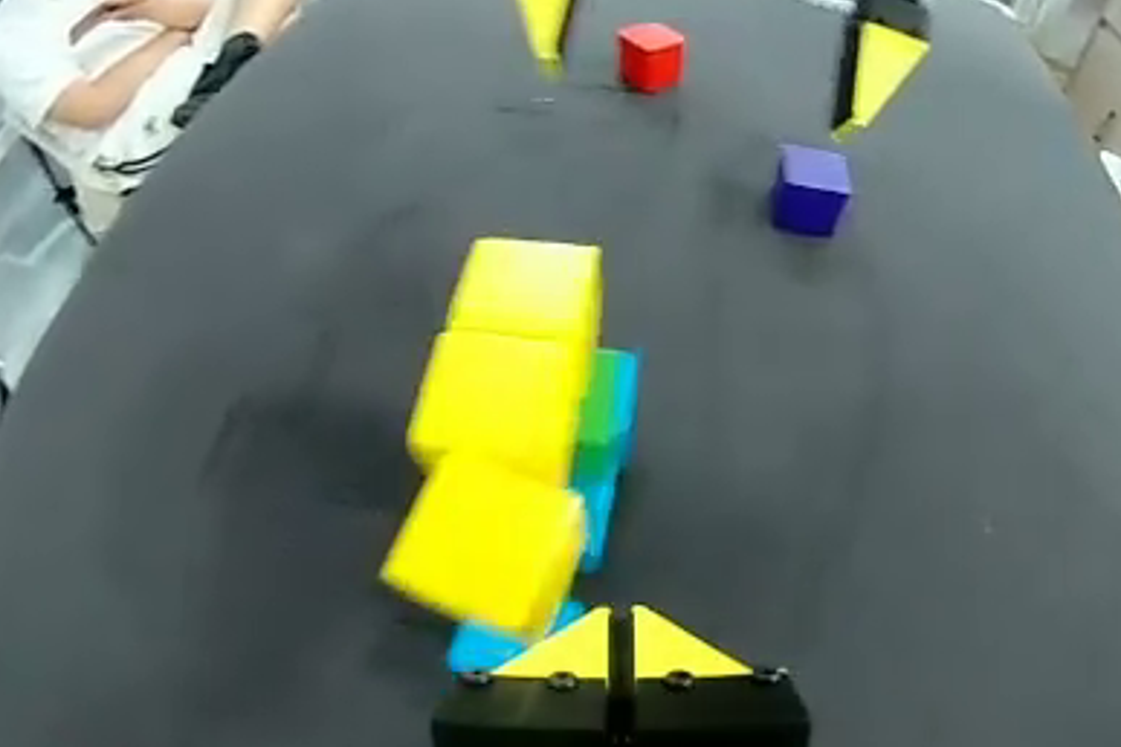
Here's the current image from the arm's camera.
### Would it be accurate to say the purple cube at column 812, row 189 is farther from the camera than the placed yellow cube at column 496, row 398?
Yes

### If a sensor reports each object's distance from the lens in meters, which reading would be lower, the purple cube at column 812, row 189 or the placed yellow cube at column 496, row 398?
The placed yellow cube

### From the camera's viewpoint, on which side of the placed yellow cube at column 496, row 398 is the purple cube at column 812, row 189 not located: left or right?
Left

### If something were placed exactly halfway between the purple cube at column 812, row 189 and the placed yellow cube at column 496, row 398, would it appear to the right of the purple cube at column 812, row 189?
No

